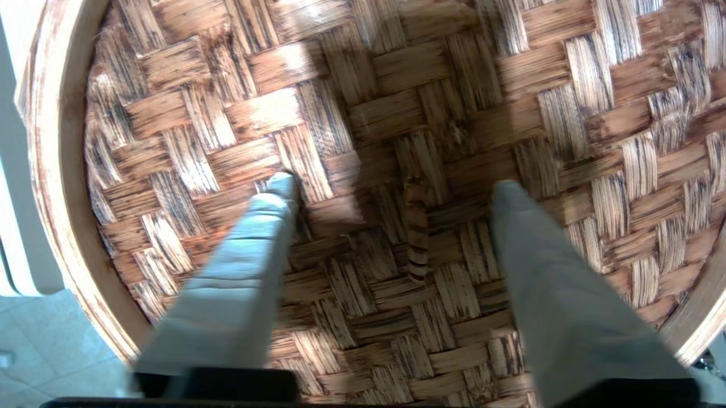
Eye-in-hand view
> What's the front-to-back distance from pixel <220, 33> to the tiny loop handle at <417, 226>, relative to the camera? (in centimetres) Leave out the unit.
2.1
> What's the front-to-back distance from pixel <234, 39> to pixel <346, 297>, relative to the camera? (in centimetres) Leave out the unit.
3.2
> how far away is pixel <640, 61> from the camera in this shot
(in centimetres) Leave out the unit.
12.1
> Tell me how far into the scene pixel <77, 83> sits, measured from the camera. (in centimetres) Leave out the unit.
12.5
> At what distance from the camera does pixel <651, 175> appear? (in centimetres) Leave out the unit.
13.4
